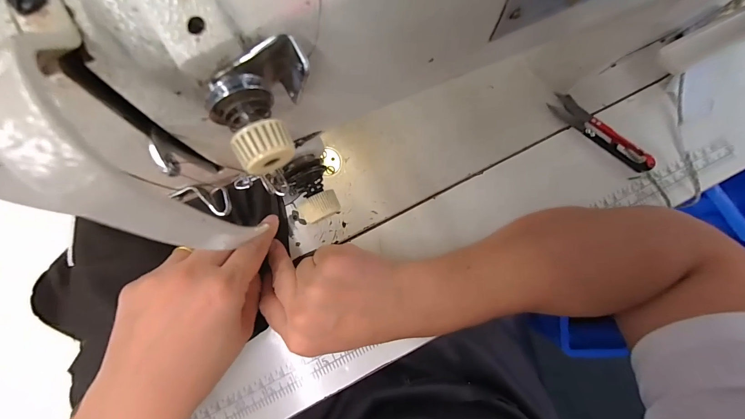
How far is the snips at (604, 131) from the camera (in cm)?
29.7
